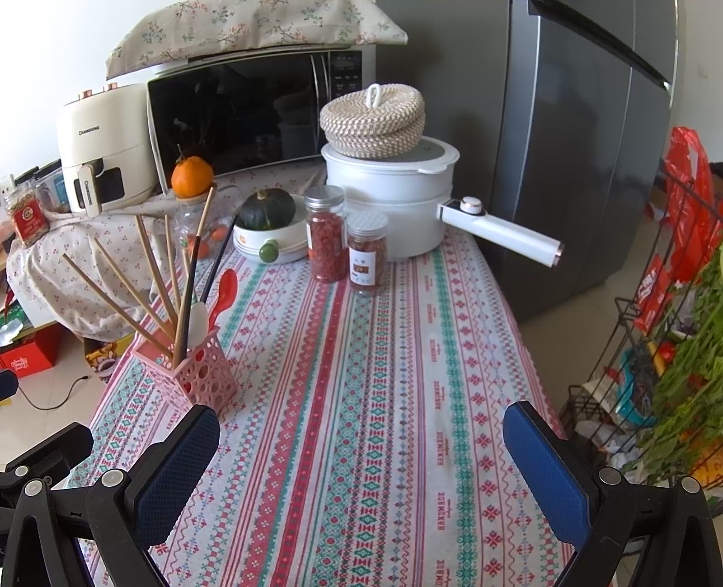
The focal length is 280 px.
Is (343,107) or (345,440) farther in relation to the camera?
(343,107)

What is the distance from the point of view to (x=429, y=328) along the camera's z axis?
45.6 centimetres

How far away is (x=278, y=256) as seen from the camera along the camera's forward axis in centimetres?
49.8

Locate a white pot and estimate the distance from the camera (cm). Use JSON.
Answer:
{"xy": [389, 208], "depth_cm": 49.3}

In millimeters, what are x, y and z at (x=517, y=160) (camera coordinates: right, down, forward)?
(285, -266, 532)

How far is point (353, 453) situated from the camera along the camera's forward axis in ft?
1.03

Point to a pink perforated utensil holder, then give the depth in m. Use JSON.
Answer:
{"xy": [201, 368], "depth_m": 0.306}

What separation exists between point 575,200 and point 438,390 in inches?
24.21

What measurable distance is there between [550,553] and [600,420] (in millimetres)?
251

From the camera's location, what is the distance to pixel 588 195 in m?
0.67

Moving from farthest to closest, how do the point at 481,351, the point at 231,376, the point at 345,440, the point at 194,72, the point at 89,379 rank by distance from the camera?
the point at 89,379 → the point at 194,72 → the point at 481,351 → the point at 231,376 → the point at 345,440

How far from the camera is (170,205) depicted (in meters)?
0.62

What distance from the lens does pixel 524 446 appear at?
9.0cm

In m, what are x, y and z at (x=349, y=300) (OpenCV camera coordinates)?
(-0.021, -0.005, 0.502)

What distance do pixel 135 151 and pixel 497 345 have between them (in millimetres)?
799

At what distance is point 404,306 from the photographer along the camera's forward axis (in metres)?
0.49

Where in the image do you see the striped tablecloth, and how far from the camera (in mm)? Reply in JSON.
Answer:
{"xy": [362, 384], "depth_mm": 385}

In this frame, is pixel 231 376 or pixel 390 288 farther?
pixel 390 288

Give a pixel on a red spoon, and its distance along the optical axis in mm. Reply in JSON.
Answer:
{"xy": [225, 291], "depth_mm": 297}

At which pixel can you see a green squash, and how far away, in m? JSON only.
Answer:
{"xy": [267, 226], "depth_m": 0.535}

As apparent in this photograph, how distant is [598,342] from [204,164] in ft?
3.67

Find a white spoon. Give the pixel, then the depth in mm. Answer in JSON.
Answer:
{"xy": [198, 323], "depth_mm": 285}

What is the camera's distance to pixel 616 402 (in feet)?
1.14
